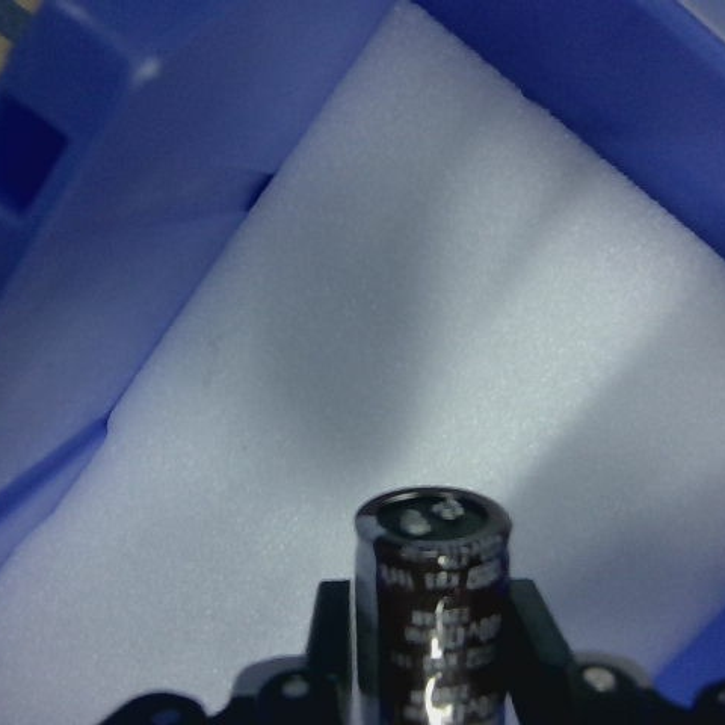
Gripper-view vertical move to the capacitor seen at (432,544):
up
